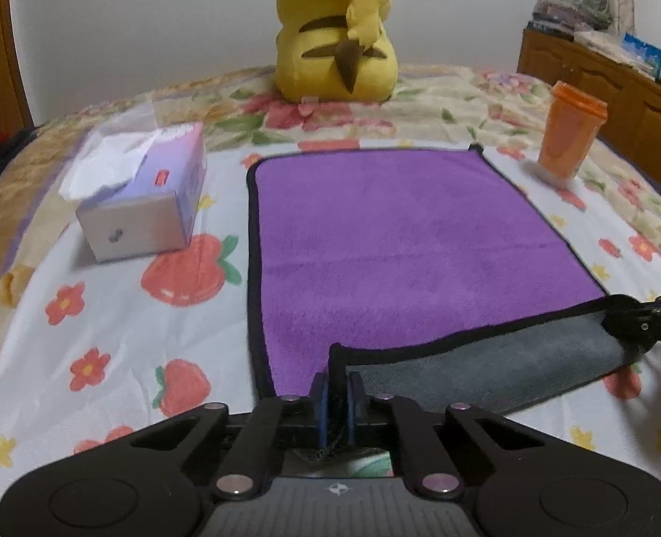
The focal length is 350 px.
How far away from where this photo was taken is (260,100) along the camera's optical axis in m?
0.63

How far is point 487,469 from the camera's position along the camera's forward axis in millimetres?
60

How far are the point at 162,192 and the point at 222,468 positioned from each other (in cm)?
22.6

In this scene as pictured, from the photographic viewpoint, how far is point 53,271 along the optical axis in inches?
9.90

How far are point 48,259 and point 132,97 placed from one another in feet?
2.18

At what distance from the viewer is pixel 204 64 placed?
1.33m

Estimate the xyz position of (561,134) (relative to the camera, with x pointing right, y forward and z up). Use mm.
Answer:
(292, 351, 180)

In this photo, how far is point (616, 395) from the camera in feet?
0.57

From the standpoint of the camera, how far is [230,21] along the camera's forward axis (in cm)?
121.7

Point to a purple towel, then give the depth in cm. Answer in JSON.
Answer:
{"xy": [398, 239], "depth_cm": 28.0}

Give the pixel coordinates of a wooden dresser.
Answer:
[627, 94]

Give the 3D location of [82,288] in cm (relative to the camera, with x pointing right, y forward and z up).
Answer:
(-20.8, 23.8, -1.1)

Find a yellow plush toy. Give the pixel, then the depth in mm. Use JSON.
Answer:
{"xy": [337, 47], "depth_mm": 509}

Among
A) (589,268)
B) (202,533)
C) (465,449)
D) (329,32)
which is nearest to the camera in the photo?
(202,533)

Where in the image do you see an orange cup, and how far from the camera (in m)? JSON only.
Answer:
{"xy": [569, 134], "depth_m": 0.341}

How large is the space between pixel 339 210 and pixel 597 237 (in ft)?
0.98

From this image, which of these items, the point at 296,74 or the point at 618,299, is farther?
the point at 296,74

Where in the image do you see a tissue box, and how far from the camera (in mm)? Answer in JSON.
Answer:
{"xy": [145, 201], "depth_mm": 234}

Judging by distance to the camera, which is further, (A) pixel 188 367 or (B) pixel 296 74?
(B) pixel 296 74

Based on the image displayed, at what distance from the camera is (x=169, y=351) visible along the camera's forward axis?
0.655ft

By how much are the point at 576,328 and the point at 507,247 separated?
0.10 meters

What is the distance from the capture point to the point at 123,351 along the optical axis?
0.646ft
